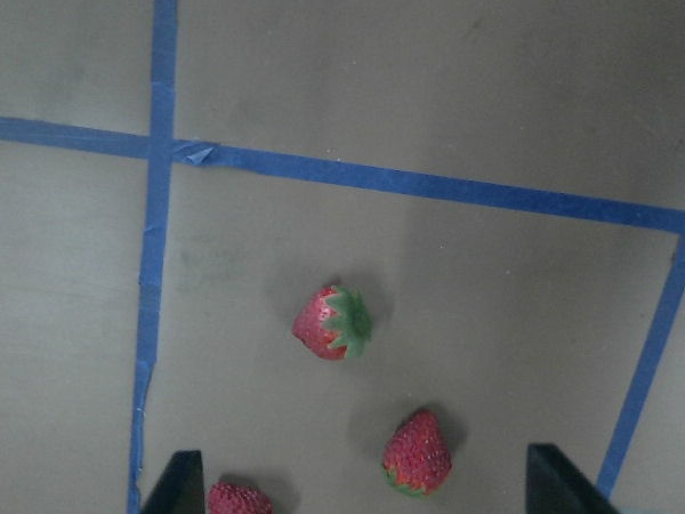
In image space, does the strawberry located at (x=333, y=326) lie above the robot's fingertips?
yes

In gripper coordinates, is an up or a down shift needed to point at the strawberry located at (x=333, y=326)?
up

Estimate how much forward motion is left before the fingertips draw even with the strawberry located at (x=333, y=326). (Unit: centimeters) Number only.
6.0

